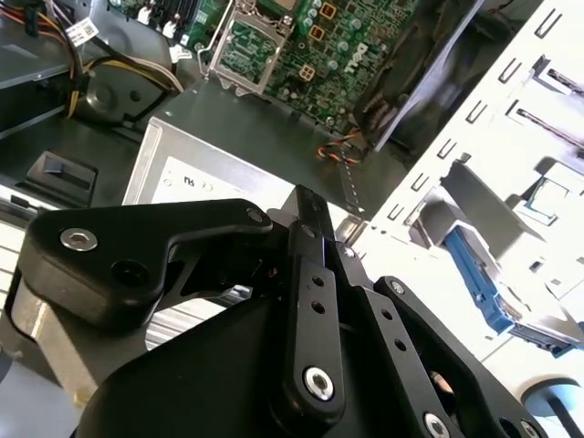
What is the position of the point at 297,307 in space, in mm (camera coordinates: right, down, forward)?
(1, 19, 78)

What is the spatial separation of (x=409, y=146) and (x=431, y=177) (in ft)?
0.08

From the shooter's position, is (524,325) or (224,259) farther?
(524,325)

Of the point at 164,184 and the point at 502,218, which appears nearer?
the point at 164,184

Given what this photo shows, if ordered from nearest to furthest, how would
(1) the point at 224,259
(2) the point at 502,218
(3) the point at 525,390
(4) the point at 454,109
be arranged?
(1) the point at 224,259 → (4) the point at 454,109 → (2) the point at 502,218 → (3) the point at 525,390

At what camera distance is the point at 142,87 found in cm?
33.6

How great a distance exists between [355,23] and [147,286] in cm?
29.4

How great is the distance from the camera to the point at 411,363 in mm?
76

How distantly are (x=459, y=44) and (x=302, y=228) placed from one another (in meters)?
0.14

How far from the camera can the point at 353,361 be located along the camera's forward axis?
8.0cm

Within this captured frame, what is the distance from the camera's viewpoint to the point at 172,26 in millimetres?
288

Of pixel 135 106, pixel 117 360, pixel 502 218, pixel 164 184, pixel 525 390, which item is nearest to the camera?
pixel 117 360

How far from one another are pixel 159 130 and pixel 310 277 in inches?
5.97

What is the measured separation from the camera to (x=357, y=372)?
77 millimetres

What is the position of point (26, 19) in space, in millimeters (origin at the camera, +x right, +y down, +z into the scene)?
(-209, -157, 282)

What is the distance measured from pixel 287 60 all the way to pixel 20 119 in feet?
0.69

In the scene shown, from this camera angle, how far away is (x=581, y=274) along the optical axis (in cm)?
45.1

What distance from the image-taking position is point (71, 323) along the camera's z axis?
0.06 meters

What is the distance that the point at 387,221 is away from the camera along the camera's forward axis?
0.699 feet

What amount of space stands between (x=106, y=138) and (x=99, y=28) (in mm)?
96

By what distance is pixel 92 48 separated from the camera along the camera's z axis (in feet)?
1.01

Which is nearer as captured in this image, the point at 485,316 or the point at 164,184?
the point at 164,184

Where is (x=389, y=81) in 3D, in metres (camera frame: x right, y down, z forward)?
(0.064, -0.090, 0.236)
